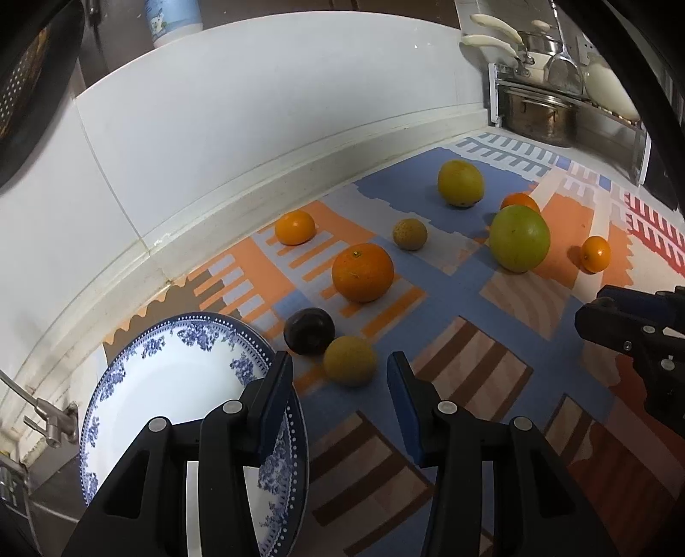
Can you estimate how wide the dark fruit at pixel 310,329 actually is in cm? 3.0 cm
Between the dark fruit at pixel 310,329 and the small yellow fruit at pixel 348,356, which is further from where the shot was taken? the dark fruit
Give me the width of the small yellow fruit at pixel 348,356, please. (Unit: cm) 2.7 cm
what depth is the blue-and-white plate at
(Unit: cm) 16.4 cm
